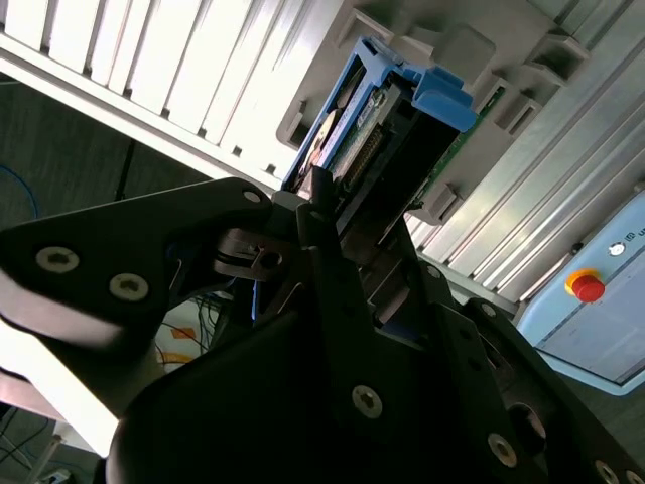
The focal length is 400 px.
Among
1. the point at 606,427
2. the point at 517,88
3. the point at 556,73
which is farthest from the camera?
the point at 606,427

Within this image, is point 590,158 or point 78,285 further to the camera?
point 590,158

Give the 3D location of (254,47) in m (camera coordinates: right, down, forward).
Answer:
(-0.062, -0.177, 0.366)

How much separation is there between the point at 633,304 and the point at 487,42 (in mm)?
401

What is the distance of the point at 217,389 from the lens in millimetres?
64

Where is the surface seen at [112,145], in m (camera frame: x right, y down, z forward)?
(-0.669, -0.301, 1.268)

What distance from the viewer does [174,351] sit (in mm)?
1537

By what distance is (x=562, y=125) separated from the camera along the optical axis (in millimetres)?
394

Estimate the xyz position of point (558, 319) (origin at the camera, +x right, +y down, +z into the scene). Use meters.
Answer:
(0.281, 0.094, 0.468)

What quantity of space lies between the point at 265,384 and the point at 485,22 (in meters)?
0.382

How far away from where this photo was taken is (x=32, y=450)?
186.1cm

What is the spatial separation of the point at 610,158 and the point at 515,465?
0.451 metres

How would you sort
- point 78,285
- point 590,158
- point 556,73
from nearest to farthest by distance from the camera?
point 78,285 < point 556,73 < point 590,158

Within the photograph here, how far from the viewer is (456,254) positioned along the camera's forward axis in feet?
1.562

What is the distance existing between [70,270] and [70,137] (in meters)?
1.452

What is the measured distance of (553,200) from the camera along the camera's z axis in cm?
43.5

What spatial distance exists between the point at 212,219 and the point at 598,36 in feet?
1.364

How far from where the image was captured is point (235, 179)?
110 mm

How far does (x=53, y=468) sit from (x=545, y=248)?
243.3 centimetres

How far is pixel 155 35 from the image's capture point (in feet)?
1.192

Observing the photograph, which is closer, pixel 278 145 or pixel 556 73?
pixel 556 73

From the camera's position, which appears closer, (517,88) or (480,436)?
(480,436)

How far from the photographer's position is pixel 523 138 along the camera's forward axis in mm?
401
